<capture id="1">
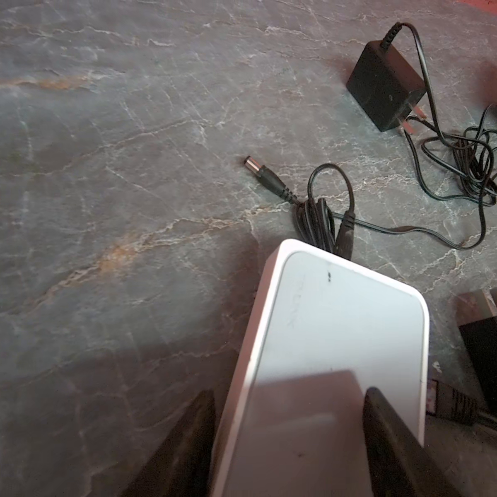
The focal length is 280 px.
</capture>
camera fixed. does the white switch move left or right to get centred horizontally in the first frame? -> left
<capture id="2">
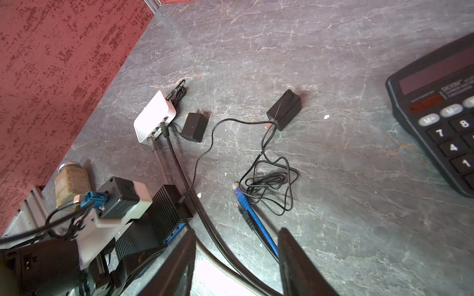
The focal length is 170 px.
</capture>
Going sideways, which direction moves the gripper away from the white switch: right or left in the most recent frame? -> right
